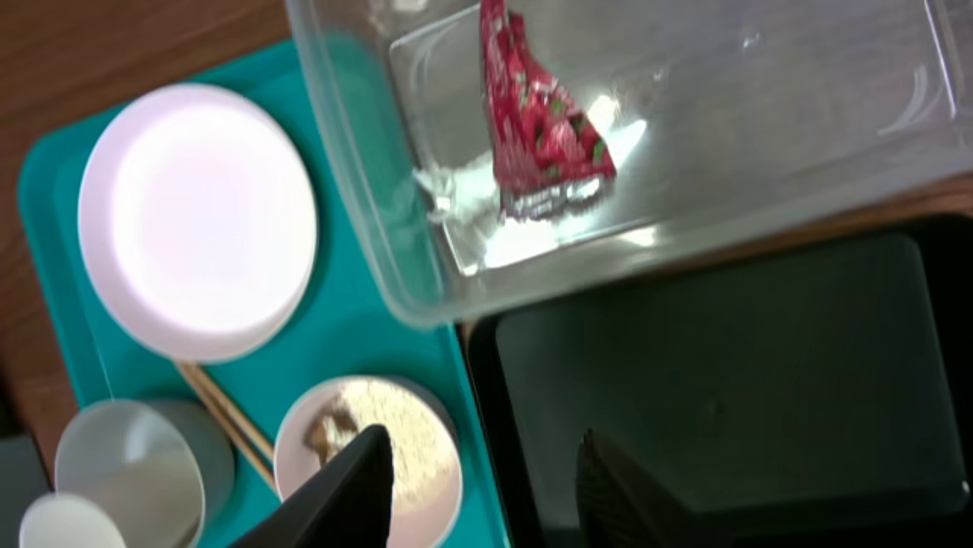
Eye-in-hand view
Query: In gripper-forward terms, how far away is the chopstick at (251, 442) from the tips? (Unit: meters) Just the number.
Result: 0.205
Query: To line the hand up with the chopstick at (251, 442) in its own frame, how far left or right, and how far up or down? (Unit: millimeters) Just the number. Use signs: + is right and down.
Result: [-173, 194]
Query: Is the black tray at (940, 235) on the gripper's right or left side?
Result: right
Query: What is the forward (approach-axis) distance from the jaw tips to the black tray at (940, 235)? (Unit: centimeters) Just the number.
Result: 17.6
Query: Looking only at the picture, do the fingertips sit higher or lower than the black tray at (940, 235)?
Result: lower
